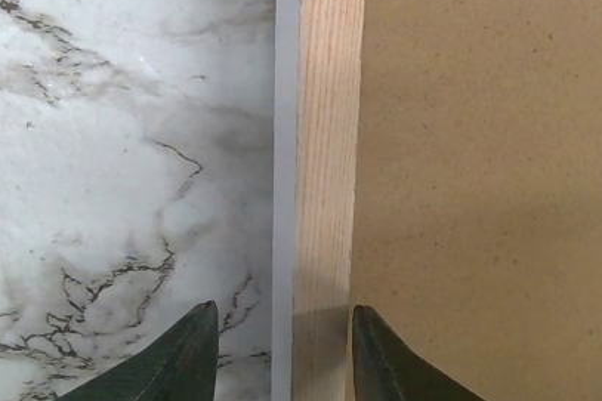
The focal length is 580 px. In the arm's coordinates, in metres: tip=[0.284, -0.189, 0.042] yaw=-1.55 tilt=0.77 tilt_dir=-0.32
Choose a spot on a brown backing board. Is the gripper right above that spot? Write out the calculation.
Brown backing board: pixel (567, 182)
Spot straight below the gripper: (284, 318)
Gap right in the image ≈ 0.086 m
Gap up in the image ≈ 0.034 m
Image right, in the arm's axes = (cos(yaw), sin(yaw)) = (cos(-1.55), sin(-1.55)) = (0.021, -1.000)
Image up, in the arm's axes = (-sin(yaw), cos(yaw)) = (1.000, 0.021)
Move = gap right × image right + gap up × image up = 0.086 × (0.021, -1.000) + 0.034 × (1.000, 0.021) = (0.036, -0.085) m
Target = tip + move = (0.284, -0.189) + (0.036, -0.085) = (0.320, -0.274) m
Distance to move = √(0.036² + (-0.085)²) = 0.092 m
Lined up (within 0.02 m)? 0.092 ≥ 0.02, so no
